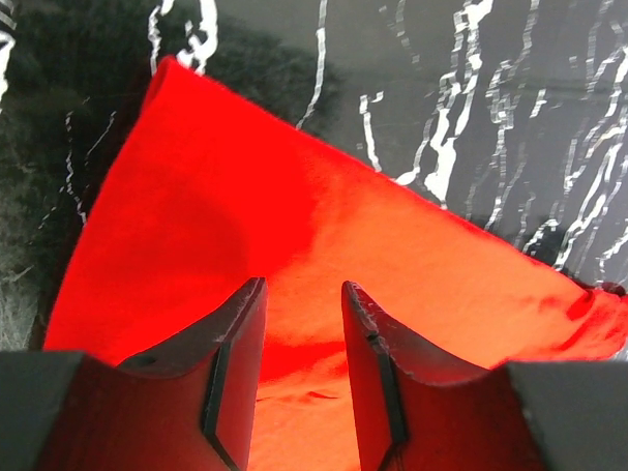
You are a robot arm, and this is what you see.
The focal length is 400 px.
So how far away from us is the spot at pixel (186,148) in this picture? Answer in a sentence. Answer: The estimated depth of the spot at pixel (186,148) from the camera is 4.7 in.
Which is at less depth: the spot at pixel (494,349) or the spot at pixel (26,109)? Answer in a sentence. Answer: Looking at the spot at pixel (494,349) and the spot at pixel (26,109), the camera sits closer to the spot at pixel (26,109).
Estimate the camera's range to the spot at pixel (201,253). Answer in a sentence. Answer: The distance between the lens and the spot at pixel (201,253) is 5.3 in.
How far away does the spot at pixel (41,198) sit from the point where this was shot? Answer in a sentence. Answer: The depth of the spot at pixel (41,198) is 4.4 in.
Tell me how far it is between the spot at pixel (68,232) and the spot at pixel (186,148). Answer in a sentence. Answer: The real-world distance between the spot at pixel (68,232) and the spot at pixel (186,148) is approximately 1.7 in.
